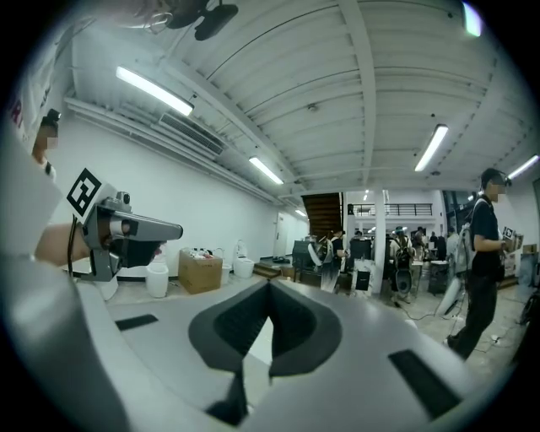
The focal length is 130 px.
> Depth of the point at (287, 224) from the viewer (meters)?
That's 6.448 meters.
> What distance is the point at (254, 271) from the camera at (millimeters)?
Its depth is about 3919 millimeters.
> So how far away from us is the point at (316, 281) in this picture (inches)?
It's about 119.9 inches away.
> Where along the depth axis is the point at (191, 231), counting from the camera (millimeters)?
The camera is 2602 millimeters from the point at (191, 231).
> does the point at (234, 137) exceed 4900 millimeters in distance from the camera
no
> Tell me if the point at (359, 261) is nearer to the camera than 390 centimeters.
yes
